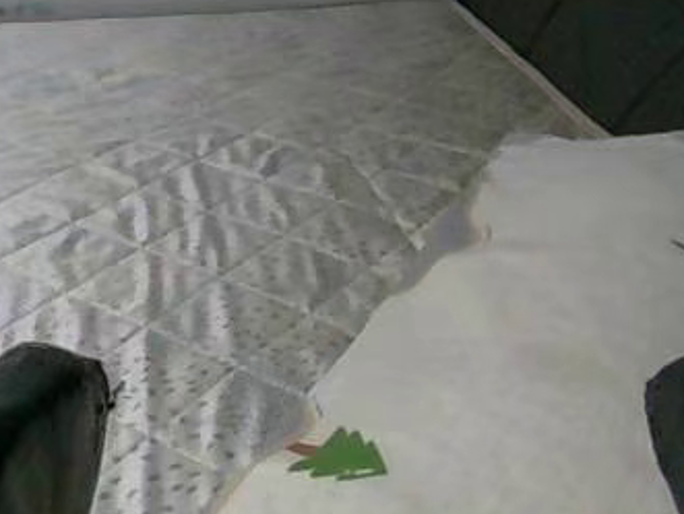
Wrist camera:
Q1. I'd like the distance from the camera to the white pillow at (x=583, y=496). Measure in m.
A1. 0.37

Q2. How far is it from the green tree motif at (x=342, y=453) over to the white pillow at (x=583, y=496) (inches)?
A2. 5

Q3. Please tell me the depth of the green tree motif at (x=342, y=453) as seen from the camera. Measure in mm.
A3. 409

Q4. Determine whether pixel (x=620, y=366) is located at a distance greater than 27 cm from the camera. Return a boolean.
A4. True

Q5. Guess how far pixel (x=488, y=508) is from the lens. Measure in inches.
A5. 15

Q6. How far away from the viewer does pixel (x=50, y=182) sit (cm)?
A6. 90

